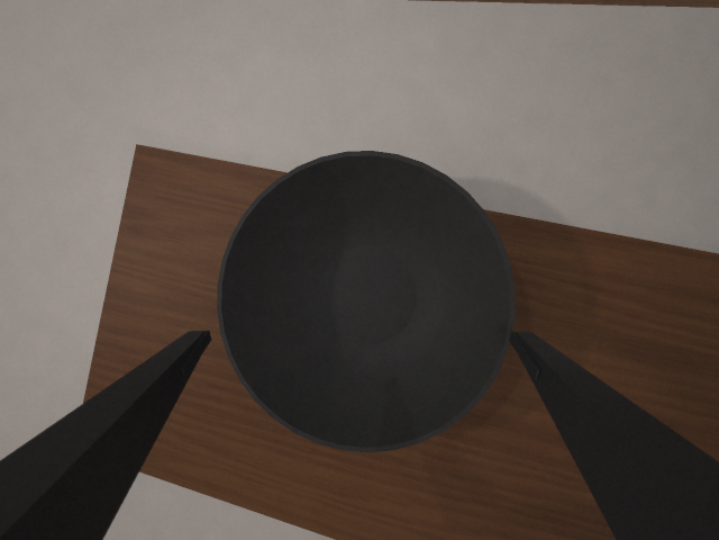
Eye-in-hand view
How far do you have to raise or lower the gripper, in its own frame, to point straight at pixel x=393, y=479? Down 0.180m
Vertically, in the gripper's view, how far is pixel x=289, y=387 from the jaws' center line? Down 0.097m
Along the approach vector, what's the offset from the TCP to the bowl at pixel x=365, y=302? About 0.120m
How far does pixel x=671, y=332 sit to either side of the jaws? Right 0.211m
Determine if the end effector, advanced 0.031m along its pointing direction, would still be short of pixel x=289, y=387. Yep
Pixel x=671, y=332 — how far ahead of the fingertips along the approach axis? About 0.091m
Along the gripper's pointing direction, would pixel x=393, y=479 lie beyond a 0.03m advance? Yep
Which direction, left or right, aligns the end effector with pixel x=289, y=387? Left
